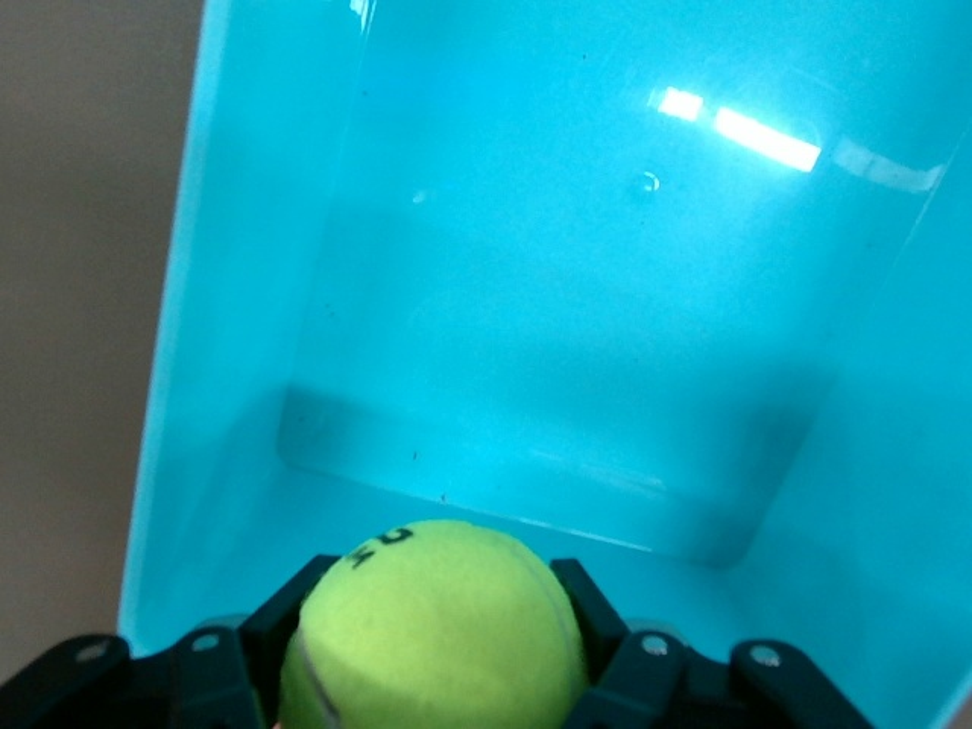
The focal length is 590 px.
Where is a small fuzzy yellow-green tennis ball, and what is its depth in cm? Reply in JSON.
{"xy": [441, 626], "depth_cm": 10.4}
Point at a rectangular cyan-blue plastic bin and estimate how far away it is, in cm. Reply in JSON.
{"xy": [599, 281], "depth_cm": 23.2}
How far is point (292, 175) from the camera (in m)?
0.173
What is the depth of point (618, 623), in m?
0.117
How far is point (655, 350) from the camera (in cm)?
24.3
